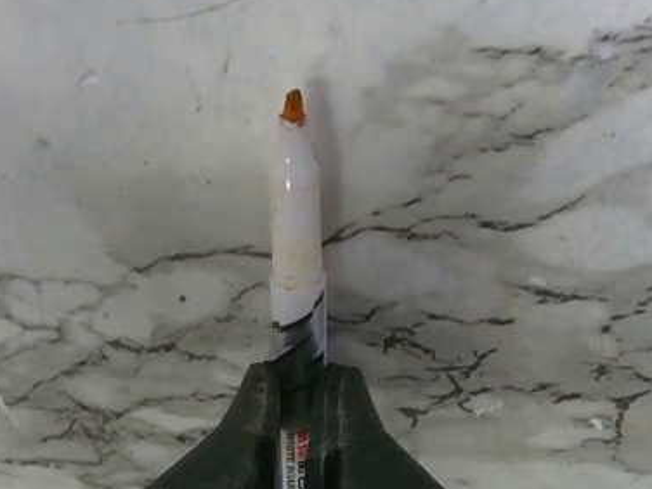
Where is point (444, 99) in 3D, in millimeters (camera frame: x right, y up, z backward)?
(19, 23, -120)

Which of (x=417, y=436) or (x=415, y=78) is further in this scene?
(x=417, y=436)

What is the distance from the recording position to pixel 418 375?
0.489ft

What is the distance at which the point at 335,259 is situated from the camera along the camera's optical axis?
0.457 ft

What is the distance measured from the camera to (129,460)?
18.1cm

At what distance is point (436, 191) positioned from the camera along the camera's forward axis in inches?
5.05

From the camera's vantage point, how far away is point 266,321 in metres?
0.150

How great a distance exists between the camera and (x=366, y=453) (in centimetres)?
9.4

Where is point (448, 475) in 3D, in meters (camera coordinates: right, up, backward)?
(0.027, -0.050, -0.161)

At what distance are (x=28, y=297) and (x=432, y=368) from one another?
87 mm

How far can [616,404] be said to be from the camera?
14.2cm

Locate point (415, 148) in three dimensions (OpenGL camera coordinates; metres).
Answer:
(0.015, 0.016, -0.125)

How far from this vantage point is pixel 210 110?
13.0cm

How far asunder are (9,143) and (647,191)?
11.3 centimetres

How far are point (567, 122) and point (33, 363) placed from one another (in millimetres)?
126

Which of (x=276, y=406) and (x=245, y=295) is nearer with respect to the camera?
(x=276, y=406)

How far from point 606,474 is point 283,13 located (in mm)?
110

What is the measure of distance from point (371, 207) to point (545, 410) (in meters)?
0.055

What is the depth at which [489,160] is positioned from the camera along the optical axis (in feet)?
0.406

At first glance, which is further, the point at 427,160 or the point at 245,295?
the point at 245,295
